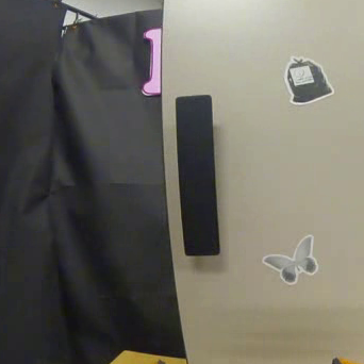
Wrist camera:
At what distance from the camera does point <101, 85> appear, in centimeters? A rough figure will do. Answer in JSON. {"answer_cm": 121}
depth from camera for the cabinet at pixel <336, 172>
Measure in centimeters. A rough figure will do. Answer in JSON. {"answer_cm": 24}
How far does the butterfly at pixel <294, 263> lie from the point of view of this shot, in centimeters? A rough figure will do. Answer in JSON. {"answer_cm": 24}
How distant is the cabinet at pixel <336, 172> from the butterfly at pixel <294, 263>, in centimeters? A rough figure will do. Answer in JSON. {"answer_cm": 8}
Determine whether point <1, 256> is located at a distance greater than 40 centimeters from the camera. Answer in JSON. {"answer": true}
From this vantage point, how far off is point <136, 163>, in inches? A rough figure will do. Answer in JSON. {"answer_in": 43}
